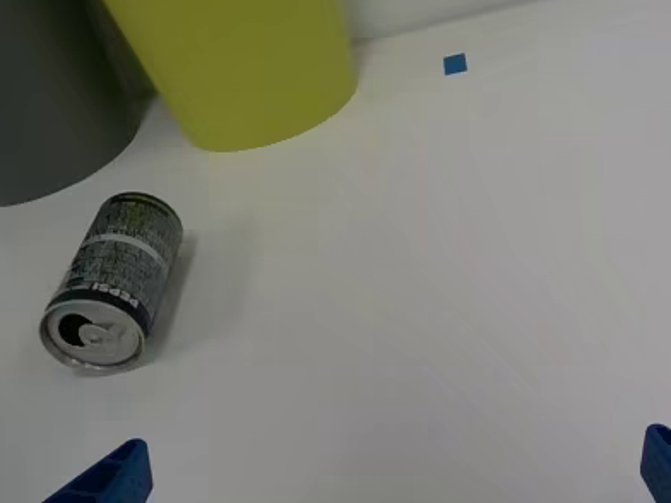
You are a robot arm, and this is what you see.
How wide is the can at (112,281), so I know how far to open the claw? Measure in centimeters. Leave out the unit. 5.2
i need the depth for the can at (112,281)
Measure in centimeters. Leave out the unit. 34.5
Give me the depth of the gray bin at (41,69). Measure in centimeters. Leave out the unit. 50.9
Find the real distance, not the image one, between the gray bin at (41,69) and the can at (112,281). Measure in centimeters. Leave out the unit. 25.8
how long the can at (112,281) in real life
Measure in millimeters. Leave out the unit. 111
